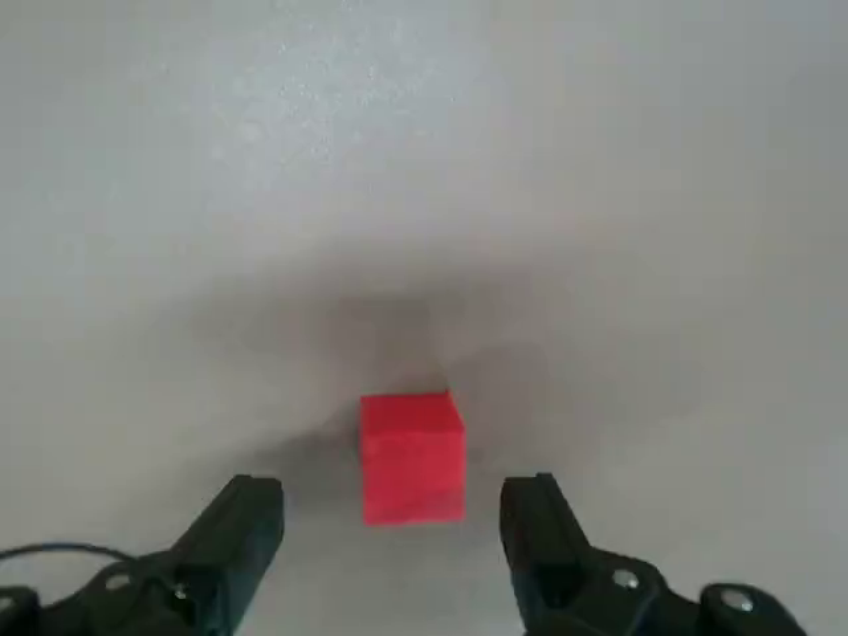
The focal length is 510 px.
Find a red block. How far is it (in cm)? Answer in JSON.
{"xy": [412, 456], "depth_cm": 16.7}
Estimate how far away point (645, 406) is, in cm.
21.4
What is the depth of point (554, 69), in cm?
17.9
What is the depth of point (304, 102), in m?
0.173
